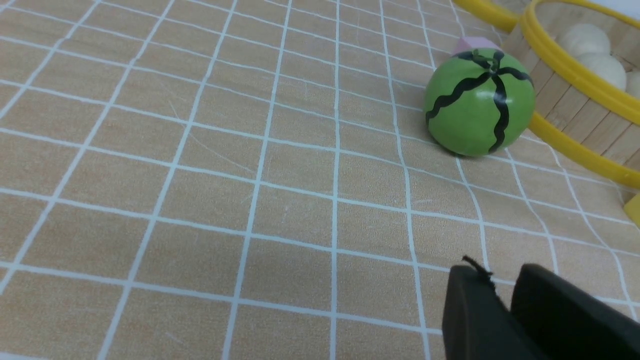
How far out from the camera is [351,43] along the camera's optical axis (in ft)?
1.380

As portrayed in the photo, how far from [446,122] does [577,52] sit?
0.202 meters

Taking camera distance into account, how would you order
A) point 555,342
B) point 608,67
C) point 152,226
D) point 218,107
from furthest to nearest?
point 608,67 → point 218,107 → point 152,226 → point 555,342

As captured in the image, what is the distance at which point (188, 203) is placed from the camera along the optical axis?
242 millimetres

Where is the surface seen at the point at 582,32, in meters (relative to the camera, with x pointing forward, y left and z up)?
(0.433, -0.248, 0.146)

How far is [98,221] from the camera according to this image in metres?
0.220

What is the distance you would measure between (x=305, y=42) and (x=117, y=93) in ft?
0.576

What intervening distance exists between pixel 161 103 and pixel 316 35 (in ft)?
0.584

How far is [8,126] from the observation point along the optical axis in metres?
0.242

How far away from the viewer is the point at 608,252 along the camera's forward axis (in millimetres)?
316

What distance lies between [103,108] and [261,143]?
0.096 meters

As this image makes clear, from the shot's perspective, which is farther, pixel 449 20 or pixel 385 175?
pixel 449 20

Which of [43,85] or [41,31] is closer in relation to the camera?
[43,85]

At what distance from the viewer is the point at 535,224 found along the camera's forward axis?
1.030 feet

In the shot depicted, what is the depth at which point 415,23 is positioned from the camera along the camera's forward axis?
1.601 ft

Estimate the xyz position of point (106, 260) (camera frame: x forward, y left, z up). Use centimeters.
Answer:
(20.7, 9.9, -3.4)

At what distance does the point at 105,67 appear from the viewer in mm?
298

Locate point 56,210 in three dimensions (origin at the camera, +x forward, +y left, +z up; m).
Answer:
(0.217, 0.128, -0.012)

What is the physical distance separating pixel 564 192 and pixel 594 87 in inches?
3.39

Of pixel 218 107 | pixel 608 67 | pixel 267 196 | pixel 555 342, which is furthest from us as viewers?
pixel 608 67

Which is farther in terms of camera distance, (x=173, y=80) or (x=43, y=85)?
(x=173, y=80)

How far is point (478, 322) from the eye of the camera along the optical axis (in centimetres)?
8.9

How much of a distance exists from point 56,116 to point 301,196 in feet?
0.477
